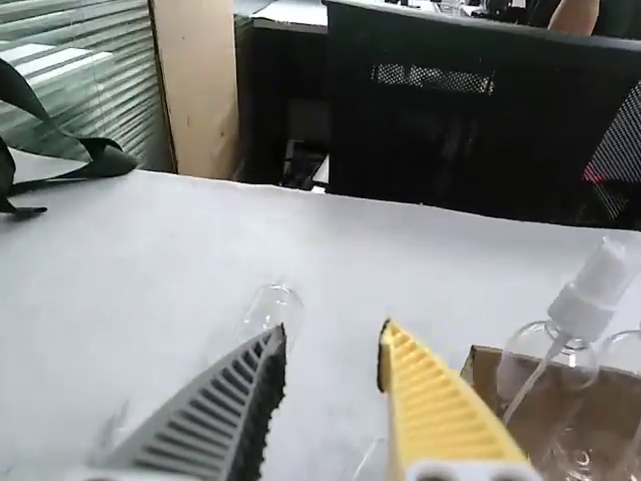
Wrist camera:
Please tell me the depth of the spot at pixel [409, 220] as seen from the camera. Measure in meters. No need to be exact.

I'd estimate 0.47 m.

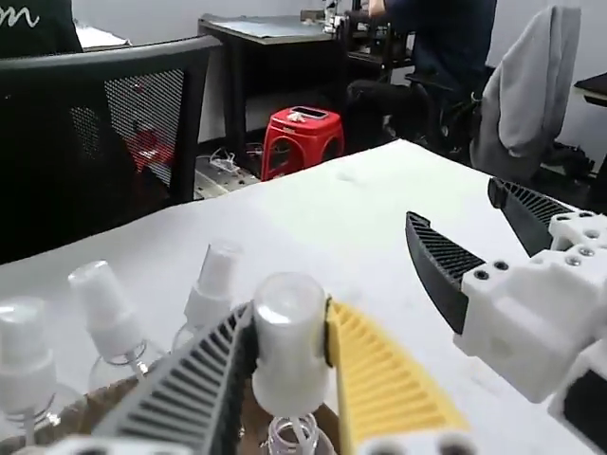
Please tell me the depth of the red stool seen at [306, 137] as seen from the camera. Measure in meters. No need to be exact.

I'd estimate 1.70 m.

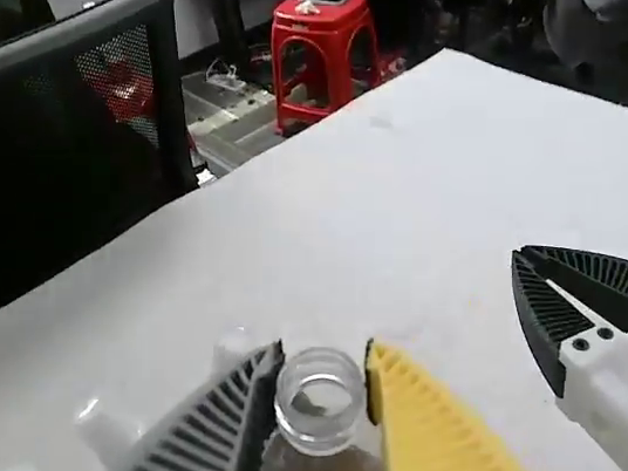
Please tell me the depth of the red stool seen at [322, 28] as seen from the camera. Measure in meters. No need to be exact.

I'd estimate 1.61 m.

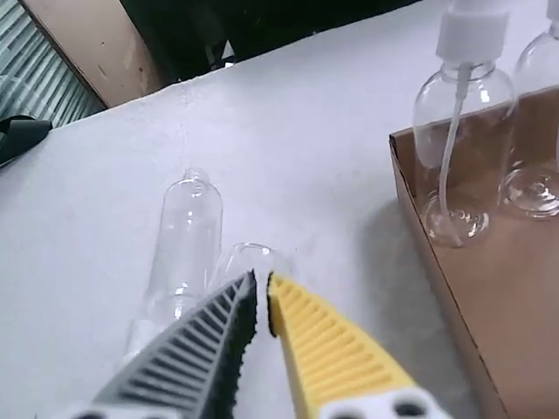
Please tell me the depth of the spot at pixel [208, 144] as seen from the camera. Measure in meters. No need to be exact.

I'd estimate 0.36 m.

